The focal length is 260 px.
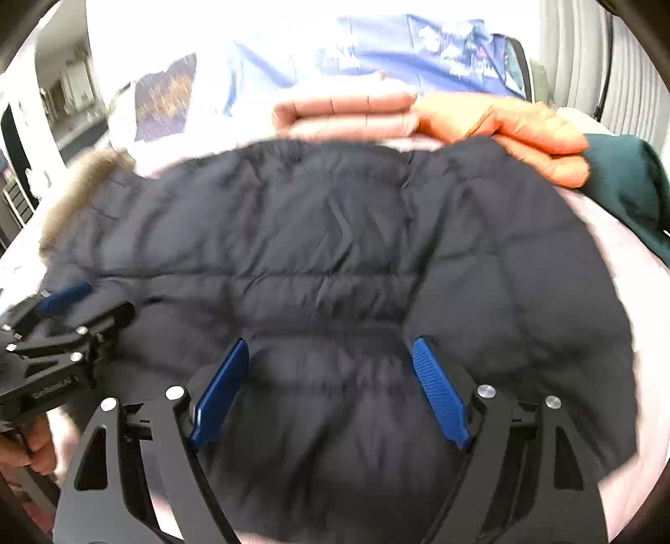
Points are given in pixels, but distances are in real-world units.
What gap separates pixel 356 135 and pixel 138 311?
33.1 centimetres

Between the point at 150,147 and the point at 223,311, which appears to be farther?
the point at 150,147

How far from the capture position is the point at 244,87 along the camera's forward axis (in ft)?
2.70

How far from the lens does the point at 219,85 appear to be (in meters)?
0.80

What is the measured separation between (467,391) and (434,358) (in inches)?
0.87

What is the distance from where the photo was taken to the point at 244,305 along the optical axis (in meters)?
0.14

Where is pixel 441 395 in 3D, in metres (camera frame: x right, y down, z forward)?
(0.040, 0.044, 0.078)

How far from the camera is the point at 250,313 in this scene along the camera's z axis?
137 millimetres

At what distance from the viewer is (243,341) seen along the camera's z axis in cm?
10.5

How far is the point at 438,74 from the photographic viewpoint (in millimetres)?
724

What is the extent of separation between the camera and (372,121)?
310 mm

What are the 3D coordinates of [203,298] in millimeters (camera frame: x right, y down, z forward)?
(-75, 15, 138)

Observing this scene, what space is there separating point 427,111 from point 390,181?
10.50 inches

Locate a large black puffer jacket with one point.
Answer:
(335, 234)

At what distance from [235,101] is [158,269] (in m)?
1.04

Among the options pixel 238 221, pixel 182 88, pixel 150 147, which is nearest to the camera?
pixel 238 221

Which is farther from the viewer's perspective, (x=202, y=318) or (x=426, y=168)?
(x=426, y=168)

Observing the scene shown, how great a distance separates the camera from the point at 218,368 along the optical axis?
0.08 m
